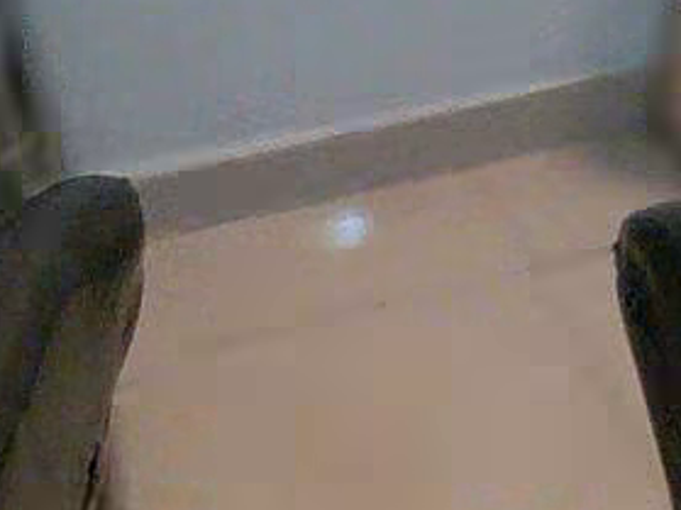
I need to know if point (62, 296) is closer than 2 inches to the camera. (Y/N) N
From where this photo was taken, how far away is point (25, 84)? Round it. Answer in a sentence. That's 35 inches.
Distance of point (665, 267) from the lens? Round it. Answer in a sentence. Point (665, 267) sits about 4 inches away.
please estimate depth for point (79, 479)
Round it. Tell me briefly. Depth: 3 inches.
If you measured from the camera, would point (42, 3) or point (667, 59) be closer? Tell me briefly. Point (42, 3), by the look of it.
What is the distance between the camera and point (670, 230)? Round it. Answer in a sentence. The depth is 4 inches.
